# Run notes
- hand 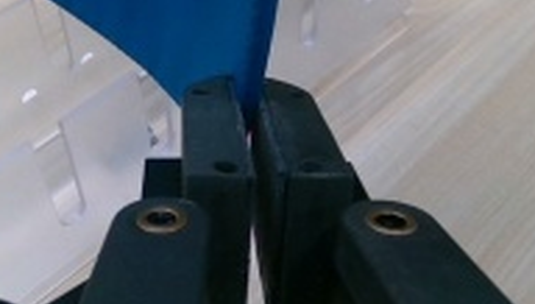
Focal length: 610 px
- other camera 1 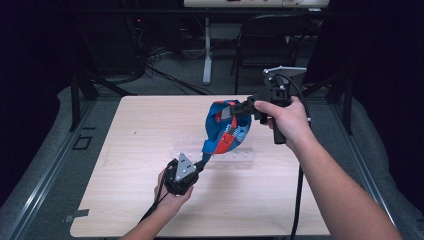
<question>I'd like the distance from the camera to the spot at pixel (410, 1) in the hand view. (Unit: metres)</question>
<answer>0.296</answer>
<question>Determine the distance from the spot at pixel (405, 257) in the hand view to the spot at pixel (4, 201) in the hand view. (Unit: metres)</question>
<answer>0.134</answer>
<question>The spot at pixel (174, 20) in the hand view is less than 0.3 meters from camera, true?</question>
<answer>Yep</answer>
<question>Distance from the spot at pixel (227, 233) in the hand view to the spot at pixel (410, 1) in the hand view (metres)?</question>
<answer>0.240</answer>
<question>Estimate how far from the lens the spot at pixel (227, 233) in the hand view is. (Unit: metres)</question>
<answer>0.083</answer>
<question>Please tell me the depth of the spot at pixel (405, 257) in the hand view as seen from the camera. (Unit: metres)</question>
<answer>0.072</answer>
